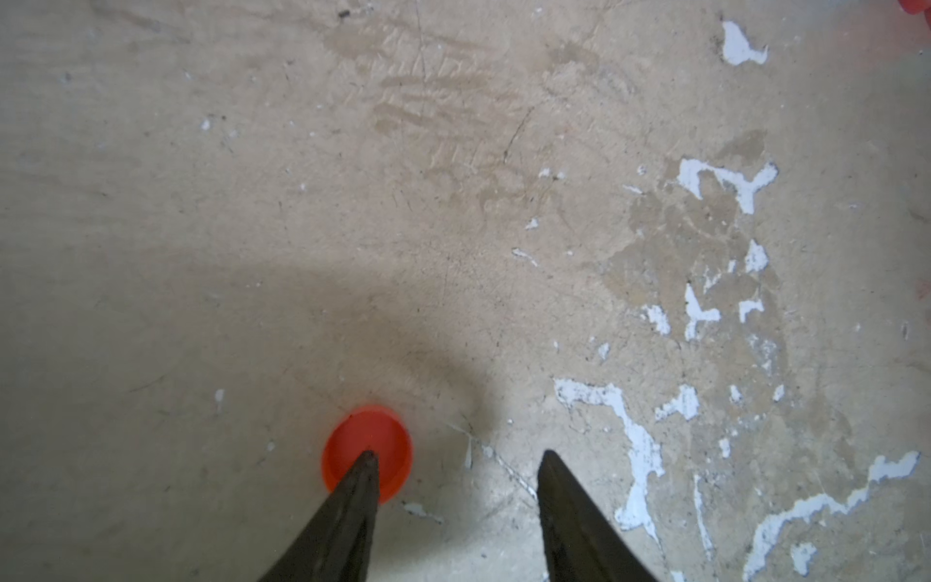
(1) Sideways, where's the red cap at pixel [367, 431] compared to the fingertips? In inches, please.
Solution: 1.1 inches to the left
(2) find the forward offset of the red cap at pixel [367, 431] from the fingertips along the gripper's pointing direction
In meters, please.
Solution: about 0.008 meters
